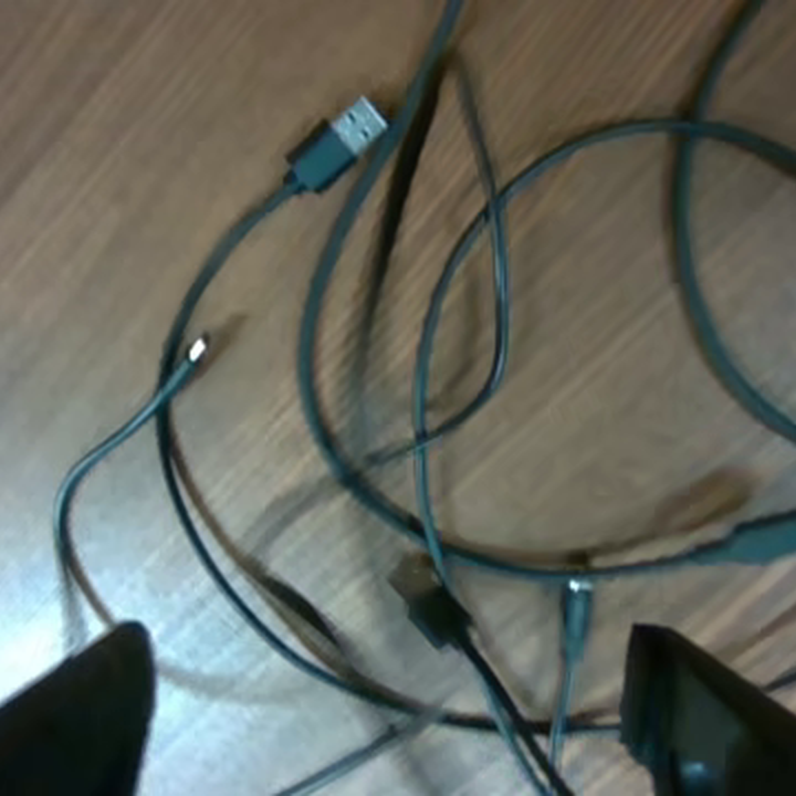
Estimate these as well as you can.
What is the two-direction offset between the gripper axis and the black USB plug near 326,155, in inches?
0.9in left; 1.9in up
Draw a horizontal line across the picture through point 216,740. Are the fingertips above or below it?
above
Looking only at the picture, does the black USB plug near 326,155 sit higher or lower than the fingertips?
higher
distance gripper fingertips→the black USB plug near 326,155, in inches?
6.3in
